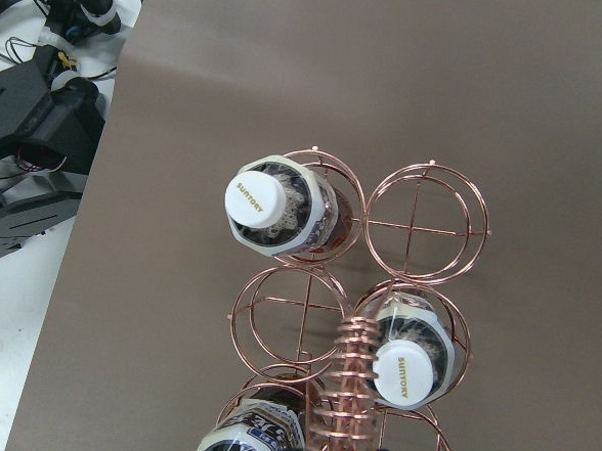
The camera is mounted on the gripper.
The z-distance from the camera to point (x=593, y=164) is 19 inches.
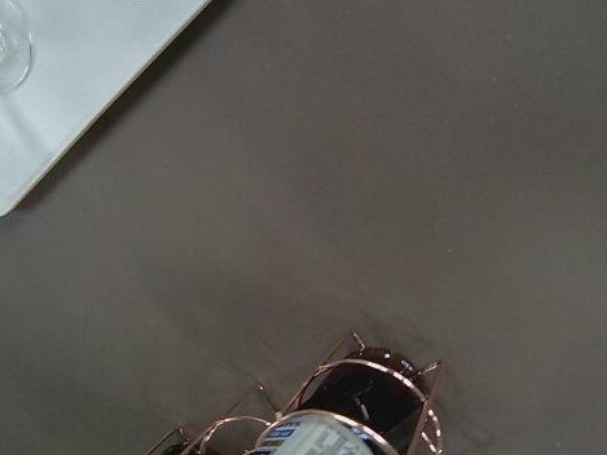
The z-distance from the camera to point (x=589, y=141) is 13 inches.
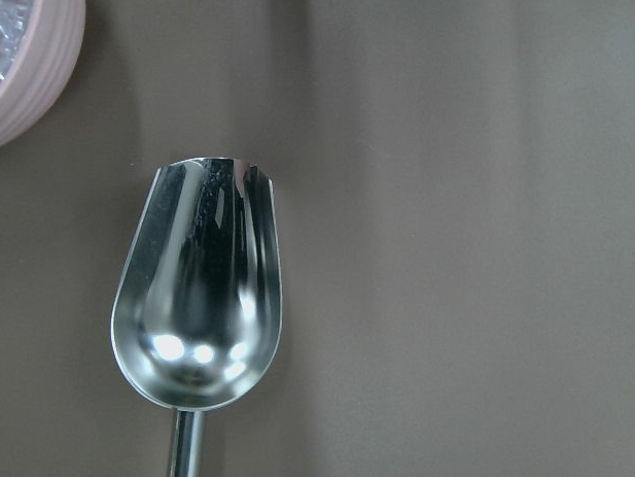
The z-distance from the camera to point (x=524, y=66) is 11 inches.
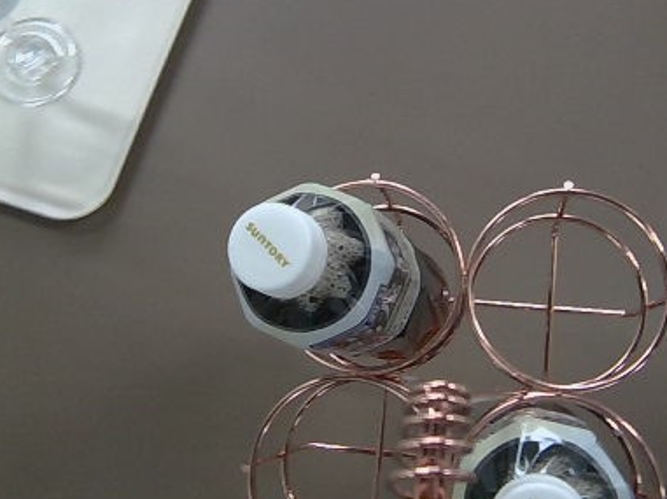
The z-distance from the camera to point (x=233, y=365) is 23 inches.
